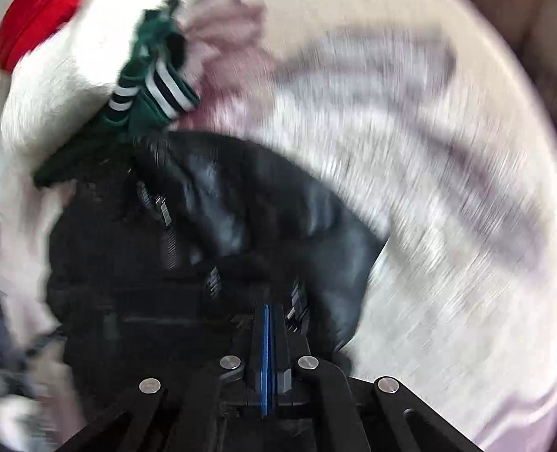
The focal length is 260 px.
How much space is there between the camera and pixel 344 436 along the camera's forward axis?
40 mm

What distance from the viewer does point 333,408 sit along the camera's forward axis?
0.164ft

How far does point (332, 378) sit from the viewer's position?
0.202 ft

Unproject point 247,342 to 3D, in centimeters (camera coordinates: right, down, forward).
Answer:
(-1.1, 4.0, 8.2)

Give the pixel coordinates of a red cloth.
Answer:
[41, 17]

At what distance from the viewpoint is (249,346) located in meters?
0.079

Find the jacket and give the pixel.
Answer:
(228, 233)

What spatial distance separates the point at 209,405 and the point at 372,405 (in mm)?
44

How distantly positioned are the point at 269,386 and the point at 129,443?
42 millimetres

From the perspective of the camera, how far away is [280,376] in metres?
0.064

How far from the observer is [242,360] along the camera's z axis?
0.231 ft

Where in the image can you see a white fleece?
[61,79]

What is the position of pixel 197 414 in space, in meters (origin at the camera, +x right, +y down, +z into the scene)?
(-0.019, 0.044, 0.045)

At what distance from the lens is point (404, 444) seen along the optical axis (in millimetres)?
35

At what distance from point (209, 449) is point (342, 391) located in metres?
0.037

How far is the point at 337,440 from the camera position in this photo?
0.130 feet

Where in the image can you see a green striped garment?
(153, 88)
